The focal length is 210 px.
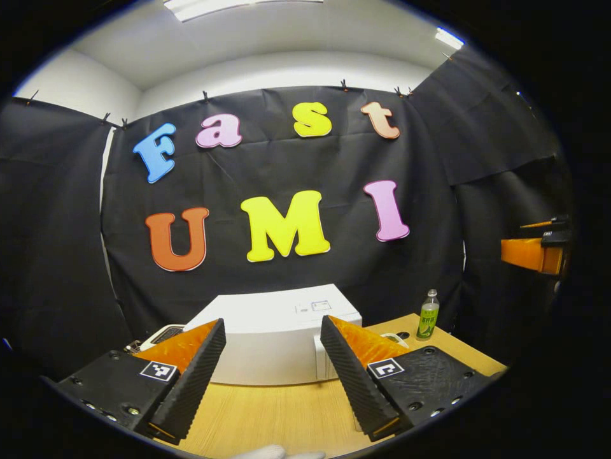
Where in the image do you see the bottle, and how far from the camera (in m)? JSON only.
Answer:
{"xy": [428, 314], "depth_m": 0.493}

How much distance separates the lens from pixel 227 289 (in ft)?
2.459

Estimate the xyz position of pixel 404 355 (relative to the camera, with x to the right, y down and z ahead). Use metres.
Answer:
(0.050, 0.065, 0.070)

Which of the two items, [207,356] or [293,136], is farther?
[293,136]

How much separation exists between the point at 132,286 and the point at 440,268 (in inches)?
55.86

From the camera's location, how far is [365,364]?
2.84 inches

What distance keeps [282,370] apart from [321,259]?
0.521 meters

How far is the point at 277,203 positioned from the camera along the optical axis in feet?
2.668

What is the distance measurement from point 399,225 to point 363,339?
846 millimetres

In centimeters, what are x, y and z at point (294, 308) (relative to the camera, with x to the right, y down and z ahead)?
(-2.2, 21.5, 45.4)

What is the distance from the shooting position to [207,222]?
0.755 metres

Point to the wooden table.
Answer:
(264, 414)

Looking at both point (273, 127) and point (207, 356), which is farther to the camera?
point (273, 127)

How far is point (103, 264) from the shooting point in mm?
559

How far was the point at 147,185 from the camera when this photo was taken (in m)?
0.701

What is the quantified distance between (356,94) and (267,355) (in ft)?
4.592

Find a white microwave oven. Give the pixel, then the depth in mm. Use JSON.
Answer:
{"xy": [270, 341], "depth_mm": 360}

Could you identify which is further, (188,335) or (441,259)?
(441,259)

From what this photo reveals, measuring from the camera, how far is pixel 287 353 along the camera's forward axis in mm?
369

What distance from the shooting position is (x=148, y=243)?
0.686 m
